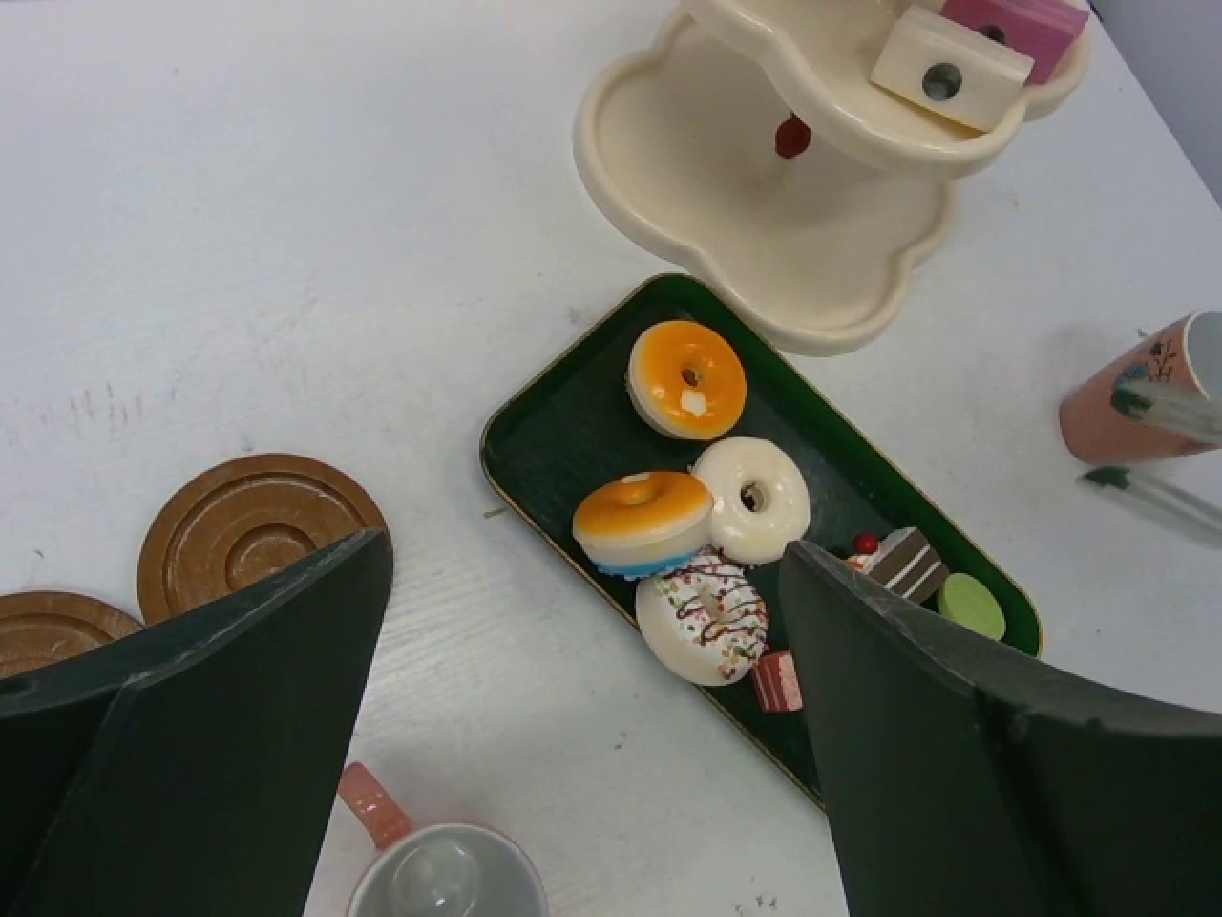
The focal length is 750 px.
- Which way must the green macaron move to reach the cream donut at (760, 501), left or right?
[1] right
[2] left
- [2] left
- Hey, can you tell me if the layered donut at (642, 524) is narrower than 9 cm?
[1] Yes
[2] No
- [1] Yes
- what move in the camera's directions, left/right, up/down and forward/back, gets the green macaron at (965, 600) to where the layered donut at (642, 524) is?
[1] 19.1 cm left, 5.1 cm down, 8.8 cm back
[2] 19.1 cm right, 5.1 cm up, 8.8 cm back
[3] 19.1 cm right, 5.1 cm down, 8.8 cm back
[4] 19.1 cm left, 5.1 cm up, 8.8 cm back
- [4] 19.1 cm left, 5.1 cm up, 8.8 cm back
